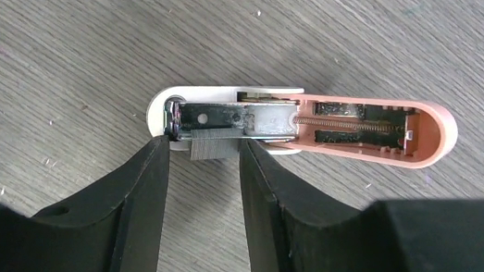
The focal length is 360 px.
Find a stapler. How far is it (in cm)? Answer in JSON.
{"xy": [204, 120], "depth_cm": 15.3}
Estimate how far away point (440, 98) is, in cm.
18.7
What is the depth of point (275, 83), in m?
0.171
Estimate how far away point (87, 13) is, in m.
0.155
